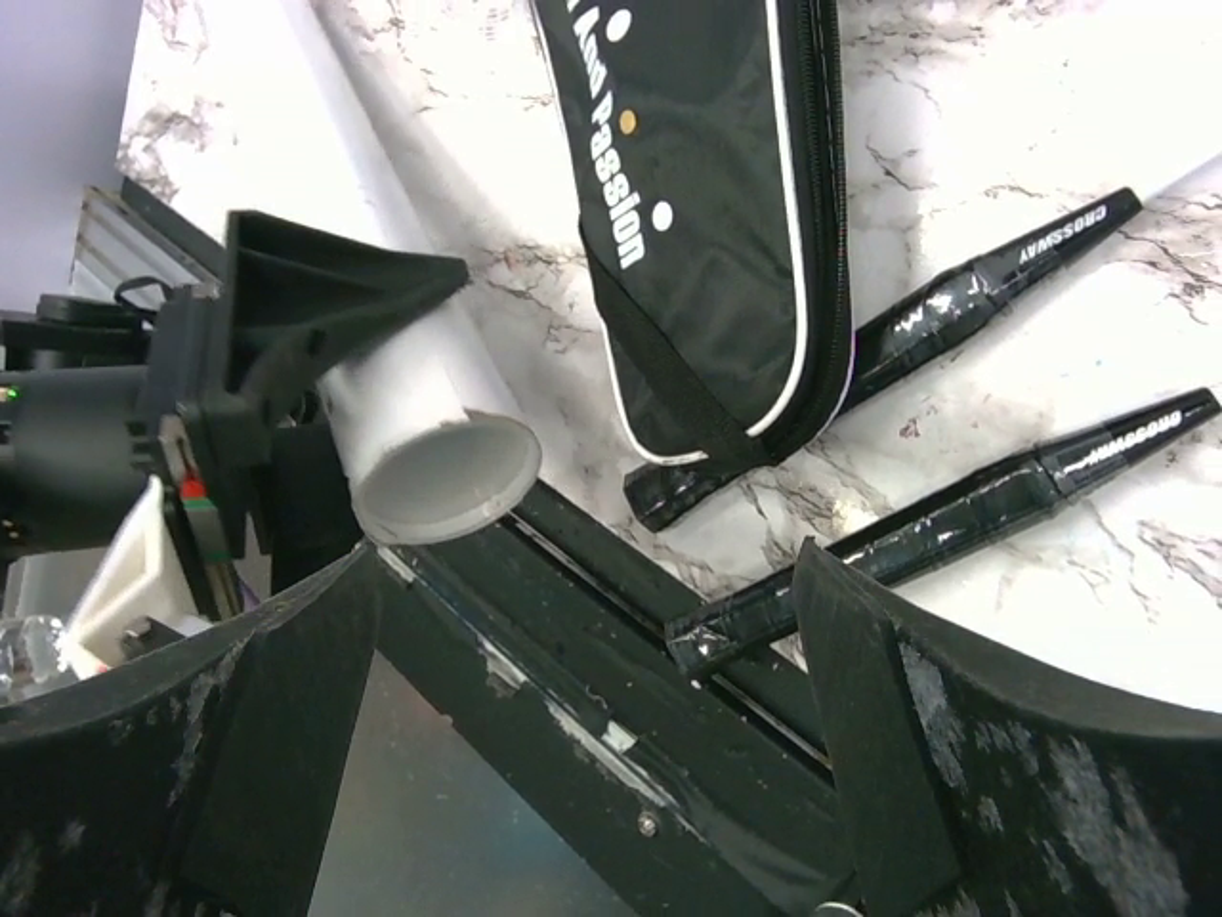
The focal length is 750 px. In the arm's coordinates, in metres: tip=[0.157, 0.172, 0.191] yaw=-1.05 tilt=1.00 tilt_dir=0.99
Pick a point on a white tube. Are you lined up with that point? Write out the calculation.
White tube: at (434, 440)
Where the gripper would land if lowered vertically: (857, 501)
Offset right in the image ≈ -0.105 m
Offset up in the image ≈ 0.026 m
Image right, in the arm's axes = (cos(yaw), sin(yaw)) = (cos(-1.05), sin(-1.05)) = (0.498, -0.867)
Image up, in the arm's axes = (-sin(yaw), cos(yaw)) = (0.867, 0.498)
Move = offset right × image right + offset up × image up = -0.105 × (0.498, -0.867) + 0.026 × (0.867, 0.498) = (-0.030, 0.104) m
Goal = tip + move = (0.157, 0.172) + (-0.030, 0.104) = (0.127, 0.276) m
Length of the move = √((-0.030)² + 0.104²) = 0.108 m
Lined up (within 0.02 m)? 0.108 ≥ 0.02, so no
